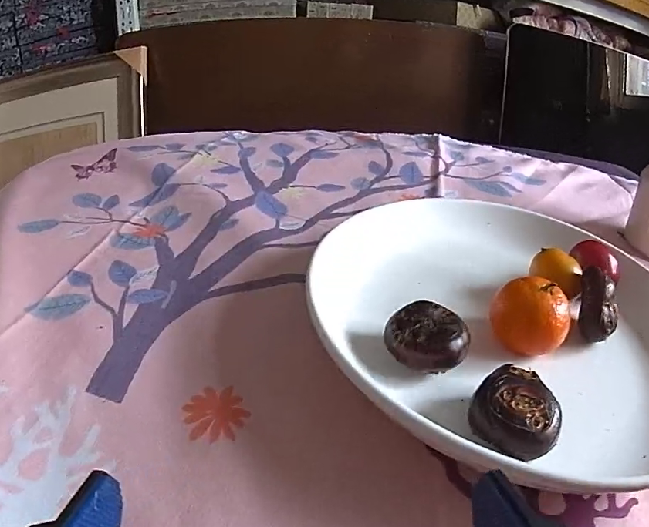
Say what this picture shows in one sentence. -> A white plate holding an orange citrus fruit, several dark brown rounded items and a couple of small yellow and red fruits sits on a pink tablecloth with a tree pattern.
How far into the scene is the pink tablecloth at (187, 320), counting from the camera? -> 26.7 centimeters
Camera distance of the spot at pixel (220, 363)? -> 23.7 centimeters
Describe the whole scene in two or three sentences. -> A table is covered with a pink cloth printed with a purple tree, blue leaves, a butterfly and an orange flower, and a white plate of fruit and dark brown items sits on its right side. Behind the table are a dark brown wooden panel, a framed item on the left and a shiny black panel on the right. The blue tips of a gripper show at the bottom edge.
